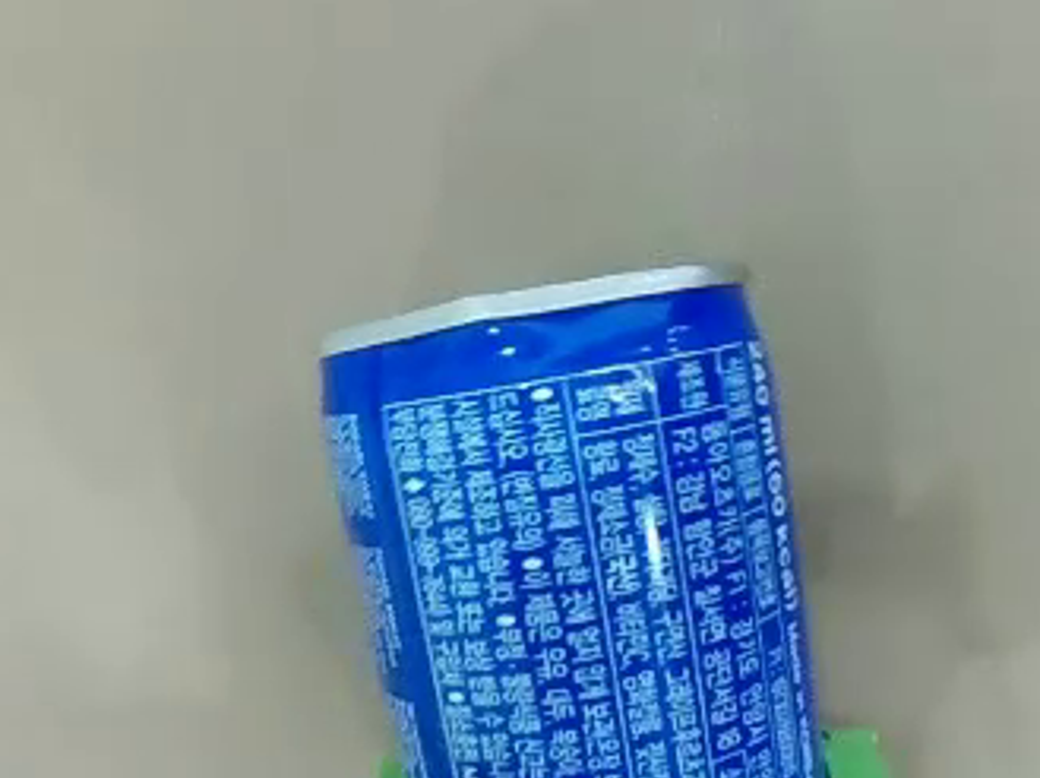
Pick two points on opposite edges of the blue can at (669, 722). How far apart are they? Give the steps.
True span ≈ 4.1 cm
Opposite edges: (404, 763), (813, 701)
Span in pixels = √((813 − 404)² + (763 − 701)²) = 414 px
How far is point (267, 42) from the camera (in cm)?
14.6
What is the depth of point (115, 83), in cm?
15.2
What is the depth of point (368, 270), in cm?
14.7
